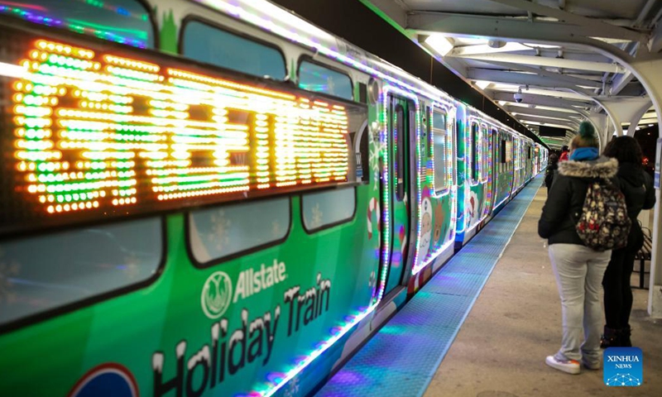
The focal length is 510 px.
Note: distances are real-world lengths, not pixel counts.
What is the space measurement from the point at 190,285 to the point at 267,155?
2.33 feet

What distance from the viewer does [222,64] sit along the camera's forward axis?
1962mm

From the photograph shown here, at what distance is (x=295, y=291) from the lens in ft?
8.36

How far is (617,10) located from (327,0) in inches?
166

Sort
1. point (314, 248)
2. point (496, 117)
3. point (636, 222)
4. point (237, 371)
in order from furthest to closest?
1. point (496, 117)
2. point (636, 222)
3. point (314, 248)
4. point (237, 371)

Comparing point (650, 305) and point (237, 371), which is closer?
point (237, 371)

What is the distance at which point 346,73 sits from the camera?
3158 millimetres

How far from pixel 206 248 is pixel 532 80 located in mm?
9887

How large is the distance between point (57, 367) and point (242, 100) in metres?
1.14

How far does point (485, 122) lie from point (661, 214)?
4.83 metres

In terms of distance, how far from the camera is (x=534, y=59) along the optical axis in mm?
8594

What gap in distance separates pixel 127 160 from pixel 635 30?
5474mm

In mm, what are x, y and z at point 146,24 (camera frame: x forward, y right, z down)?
(1578, -566, -535)

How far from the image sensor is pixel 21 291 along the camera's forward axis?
117 cm

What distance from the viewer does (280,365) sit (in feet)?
8.08

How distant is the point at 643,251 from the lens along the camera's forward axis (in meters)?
6.21

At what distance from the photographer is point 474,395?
3.10 metres

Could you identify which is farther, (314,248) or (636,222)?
(636,222)

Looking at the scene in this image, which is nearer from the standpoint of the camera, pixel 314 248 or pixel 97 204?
pixel 97 204

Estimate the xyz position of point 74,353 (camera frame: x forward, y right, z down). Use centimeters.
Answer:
(133, -66, 40)

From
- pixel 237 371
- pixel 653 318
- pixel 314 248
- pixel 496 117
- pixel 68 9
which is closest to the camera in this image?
pixel 68 9

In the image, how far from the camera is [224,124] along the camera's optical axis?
1.92m

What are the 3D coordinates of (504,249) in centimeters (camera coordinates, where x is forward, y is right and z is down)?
(787, 266, 78)
